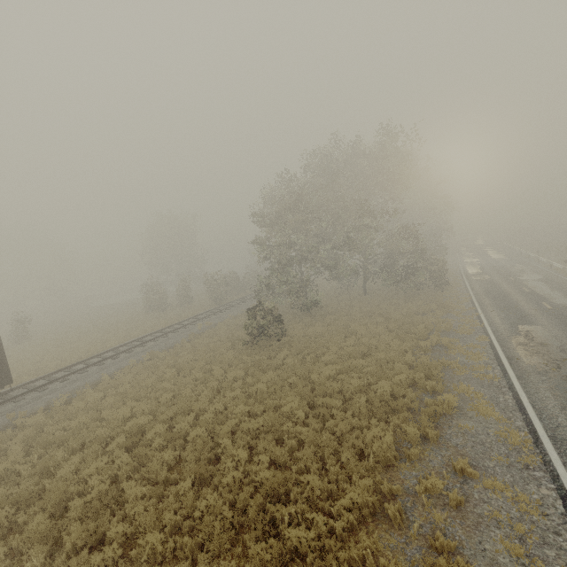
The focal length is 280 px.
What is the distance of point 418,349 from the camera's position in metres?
15.0

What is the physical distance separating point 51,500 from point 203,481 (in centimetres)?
415

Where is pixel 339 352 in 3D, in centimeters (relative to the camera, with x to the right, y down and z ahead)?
(309, 377, 1556)

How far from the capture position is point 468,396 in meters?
10.4

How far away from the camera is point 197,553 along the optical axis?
6238 mm

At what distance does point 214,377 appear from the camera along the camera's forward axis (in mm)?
14438

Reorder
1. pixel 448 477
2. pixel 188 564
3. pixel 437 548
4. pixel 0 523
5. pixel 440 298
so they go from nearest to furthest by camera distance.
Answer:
pixel 437 548, pixel 188 564, pixel 448 477, pixel 0 523, pixel 440 298

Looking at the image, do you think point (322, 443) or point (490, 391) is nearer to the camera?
point (322, 443)

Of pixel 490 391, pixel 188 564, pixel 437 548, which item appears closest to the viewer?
pixel 437 548

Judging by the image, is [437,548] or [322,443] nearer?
[437,548]

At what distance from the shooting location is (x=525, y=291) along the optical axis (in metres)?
22.0

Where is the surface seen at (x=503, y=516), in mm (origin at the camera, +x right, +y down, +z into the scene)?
(4741, 5027, 6105)

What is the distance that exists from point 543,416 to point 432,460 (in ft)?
13.0

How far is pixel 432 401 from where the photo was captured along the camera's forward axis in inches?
395

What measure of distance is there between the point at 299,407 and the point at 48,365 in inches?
802

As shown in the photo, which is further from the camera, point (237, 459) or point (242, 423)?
point (242, 423)

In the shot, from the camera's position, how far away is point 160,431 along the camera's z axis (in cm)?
1034

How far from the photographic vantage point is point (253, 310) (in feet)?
61.5

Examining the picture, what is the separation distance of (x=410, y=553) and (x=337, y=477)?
2408 mm
